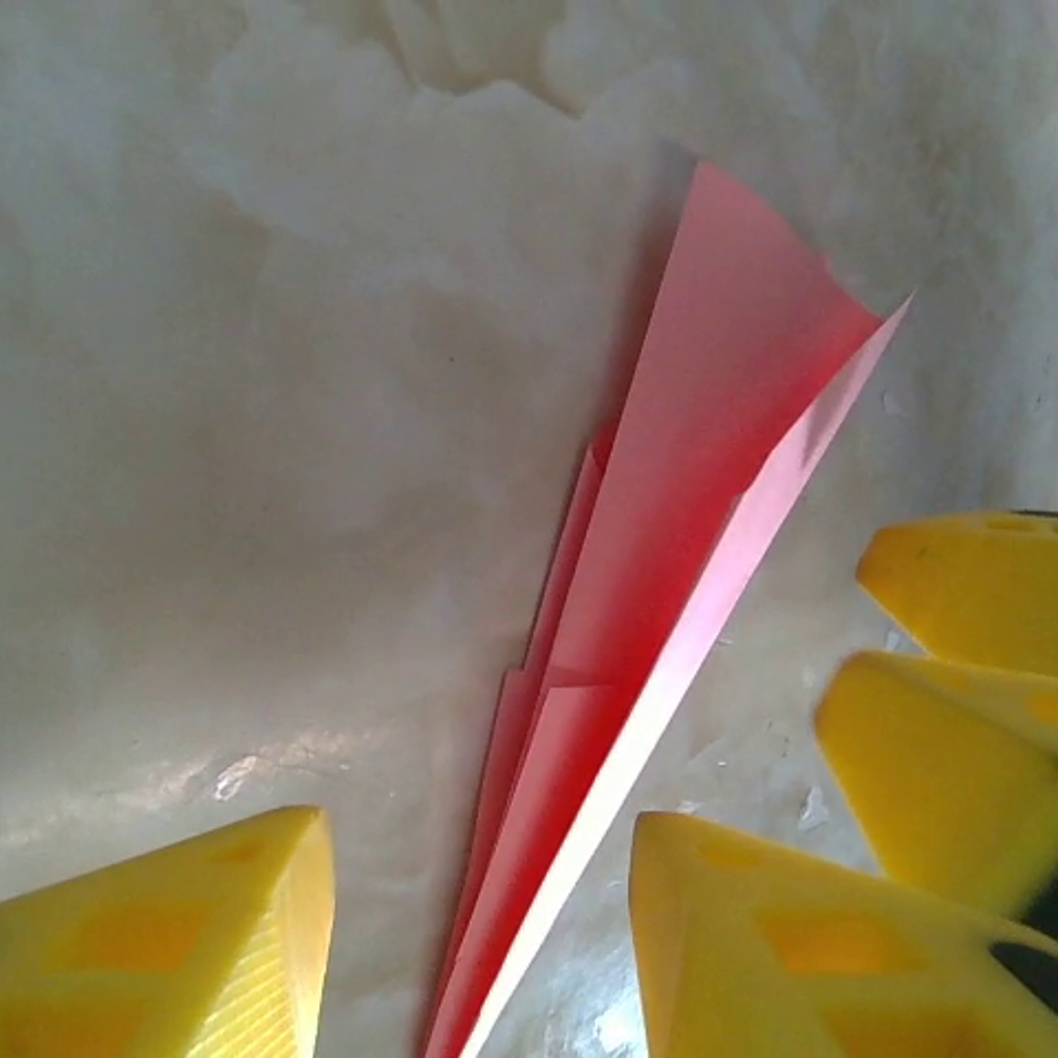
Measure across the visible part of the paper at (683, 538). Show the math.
True span ≈ 17.9 cm
Edges: (497, 1017), (799, 243)
Span in the image = sqrt((799 - 497)^2 + (1017 - 243)^2) = 831 px
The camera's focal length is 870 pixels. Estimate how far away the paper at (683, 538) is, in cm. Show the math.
Distance from the camera = focal length * true span / span in the image = 870 * 17.9 / 831 = 18.7 cm
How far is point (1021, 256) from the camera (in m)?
0.281
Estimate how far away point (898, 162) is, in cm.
22.2
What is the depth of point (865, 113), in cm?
20.8
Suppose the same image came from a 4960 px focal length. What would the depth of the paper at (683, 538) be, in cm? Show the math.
Distance from the camera = focal length * true span / span in the image = 4960 * 17.9 / 831 = 106.8 cm
